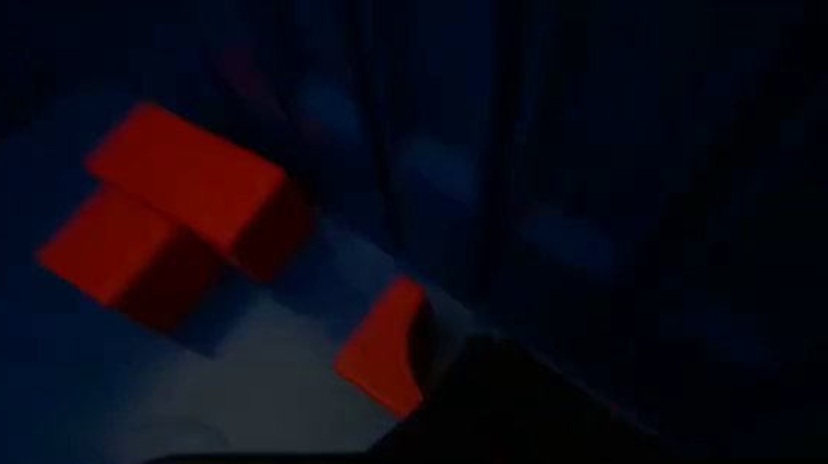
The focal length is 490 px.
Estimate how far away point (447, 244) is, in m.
0.13
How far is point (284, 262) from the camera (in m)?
0.16
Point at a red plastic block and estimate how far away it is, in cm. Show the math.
Location: (198, 178)
Edges: (117, 126), (299, 243)
Span in pixels = sqrt((299 - 117)^2 + (243 - 126)^2) = 216 px
Real span: about 6.6 cm
Depth = focal length * real span / span in pixels = 490 * 6.6 / 216 = 15.0 cm
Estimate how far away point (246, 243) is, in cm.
14.0
